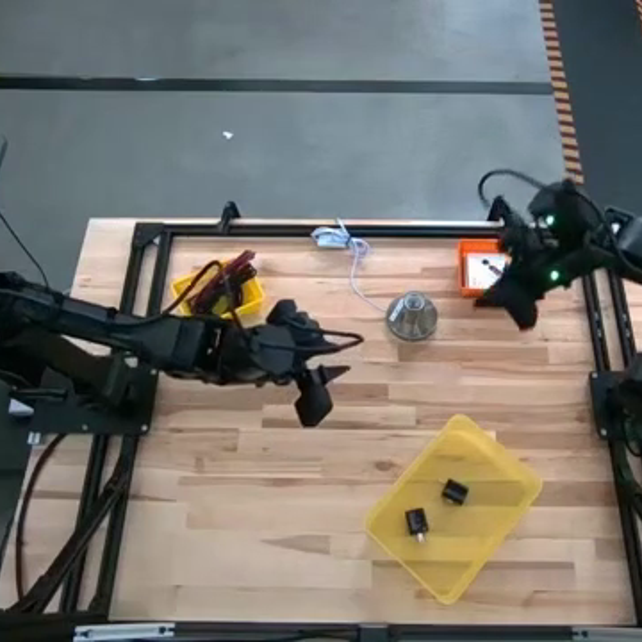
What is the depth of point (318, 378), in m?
0.797
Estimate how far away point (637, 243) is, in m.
0.701
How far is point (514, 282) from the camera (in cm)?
77.4
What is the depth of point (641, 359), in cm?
92.7
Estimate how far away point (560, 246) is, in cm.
78.8
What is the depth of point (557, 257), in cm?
78.6
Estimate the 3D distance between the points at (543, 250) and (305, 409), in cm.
40.2
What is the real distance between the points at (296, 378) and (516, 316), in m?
0.316
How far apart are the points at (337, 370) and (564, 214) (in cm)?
38.0
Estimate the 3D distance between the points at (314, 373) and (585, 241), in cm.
40.1
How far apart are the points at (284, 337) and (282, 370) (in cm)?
9.2
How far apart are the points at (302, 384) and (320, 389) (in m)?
0.036
